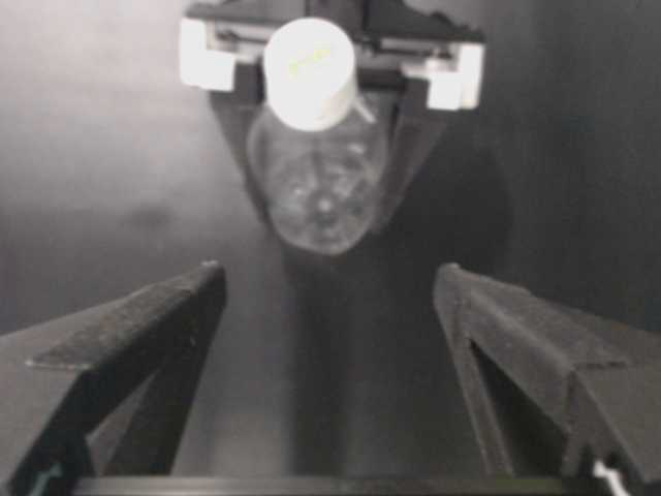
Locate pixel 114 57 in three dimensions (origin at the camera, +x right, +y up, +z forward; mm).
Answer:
(-145, 137, 458)

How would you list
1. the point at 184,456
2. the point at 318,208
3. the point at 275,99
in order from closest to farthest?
the point at 275,99, the point at 318,208, the point at 184,456

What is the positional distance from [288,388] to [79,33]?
0.281m

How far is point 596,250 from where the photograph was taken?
1.405 feet

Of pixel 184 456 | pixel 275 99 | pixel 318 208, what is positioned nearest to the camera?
pixel 275 99

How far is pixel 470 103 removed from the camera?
0.352 metres

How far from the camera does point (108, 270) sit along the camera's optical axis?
42.9 cm

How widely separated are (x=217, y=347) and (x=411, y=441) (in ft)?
0.433

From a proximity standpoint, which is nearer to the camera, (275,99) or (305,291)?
(275,99)

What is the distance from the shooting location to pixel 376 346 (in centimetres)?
41.7

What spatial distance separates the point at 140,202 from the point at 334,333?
152 mm

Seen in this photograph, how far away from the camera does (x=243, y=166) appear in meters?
0.365

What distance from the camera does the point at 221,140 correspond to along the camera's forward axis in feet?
1.464

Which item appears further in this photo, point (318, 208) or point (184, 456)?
point (184, 456)

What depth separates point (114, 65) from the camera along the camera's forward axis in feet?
1.499

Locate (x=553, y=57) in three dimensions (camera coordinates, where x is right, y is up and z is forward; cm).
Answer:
(15.4, 13.6, 45.5)

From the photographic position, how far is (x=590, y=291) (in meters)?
0.423

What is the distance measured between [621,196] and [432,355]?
0.162 metres

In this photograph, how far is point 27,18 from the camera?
18.28 inches

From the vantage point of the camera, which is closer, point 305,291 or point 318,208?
point 318,208

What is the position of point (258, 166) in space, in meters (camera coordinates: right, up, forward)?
(-0.031, 0.042, 0.309)

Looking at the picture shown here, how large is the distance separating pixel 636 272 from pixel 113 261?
1.094 ft

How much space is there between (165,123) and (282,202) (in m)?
0.162
